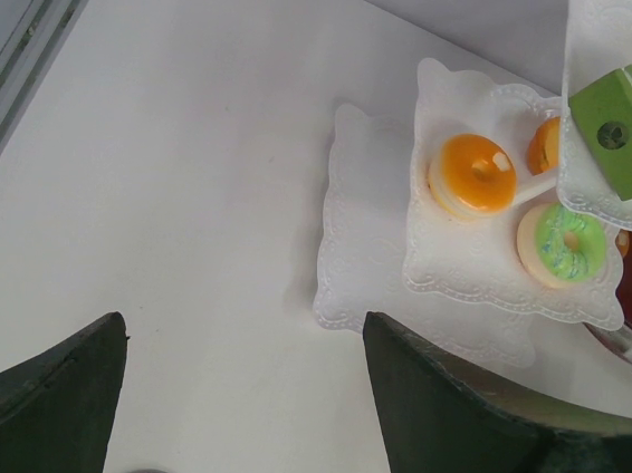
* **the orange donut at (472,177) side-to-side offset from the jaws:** right by 168 mm
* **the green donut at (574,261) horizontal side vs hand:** right
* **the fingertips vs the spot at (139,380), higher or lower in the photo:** higher
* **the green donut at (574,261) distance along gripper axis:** 152 mm
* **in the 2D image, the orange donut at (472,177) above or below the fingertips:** above
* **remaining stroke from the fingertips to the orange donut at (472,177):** 196 mm
